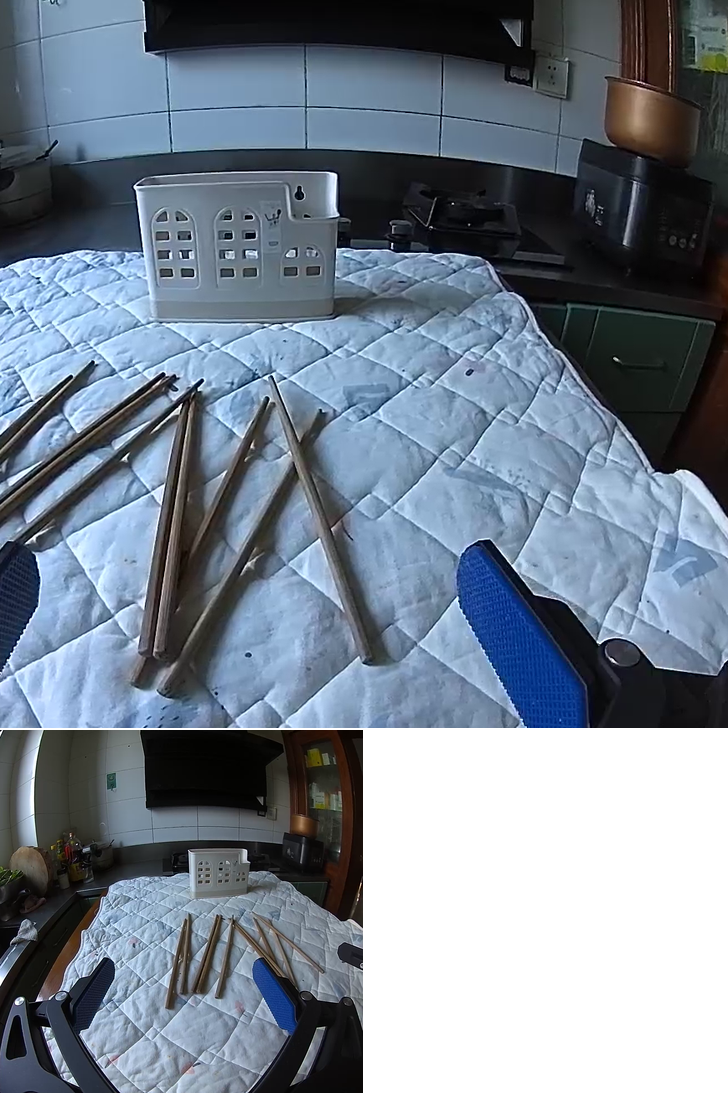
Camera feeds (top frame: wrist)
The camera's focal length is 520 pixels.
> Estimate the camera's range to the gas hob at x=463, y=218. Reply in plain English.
It's about 98.6 cm away.
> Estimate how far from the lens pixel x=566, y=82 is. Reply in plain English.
The camera is 112.8 cm from pixel x=566, y=82.
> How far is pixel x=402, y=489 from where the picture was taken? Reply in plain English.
31.6 cm from the camera.
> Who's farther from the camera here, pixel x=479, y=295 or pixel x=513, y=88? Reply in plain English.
Looks like pixel x=513, y=88.
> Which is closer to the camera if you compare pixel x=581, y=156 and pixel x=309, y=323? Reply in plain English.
The closer one is pixel x=309, y=323.
